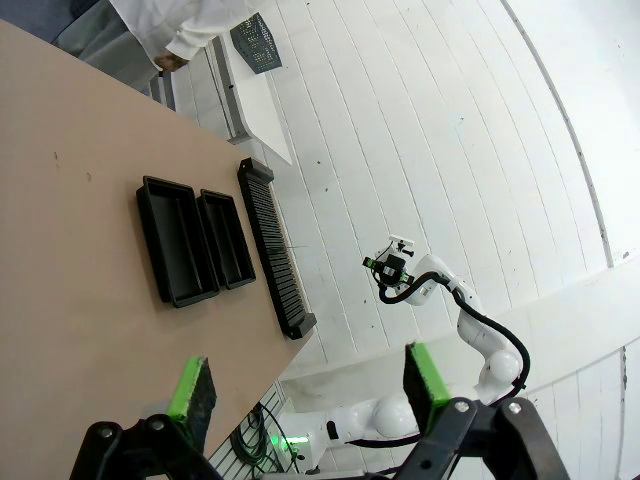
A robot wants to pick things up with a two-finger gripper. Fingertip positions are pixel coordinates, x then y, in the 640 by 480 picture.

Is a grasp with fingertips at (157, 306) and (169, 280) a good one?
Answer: Yes

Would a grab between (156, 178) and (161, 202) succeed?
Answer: Yes

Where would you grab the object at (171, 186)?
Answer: [[187, 290], [194, 310]]

